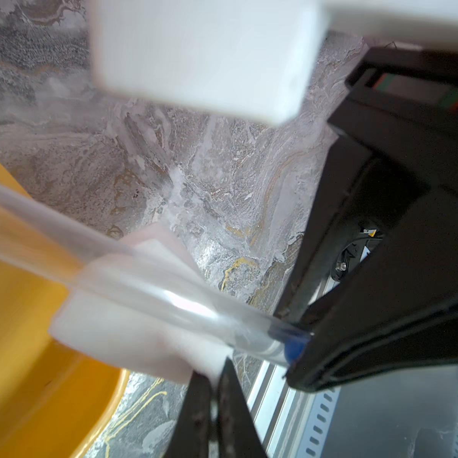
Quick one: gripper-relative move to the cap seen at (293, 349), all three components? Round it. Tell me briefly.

Roughly 0.03 metres right, 0.01 metres up and 0.00 metres forward.

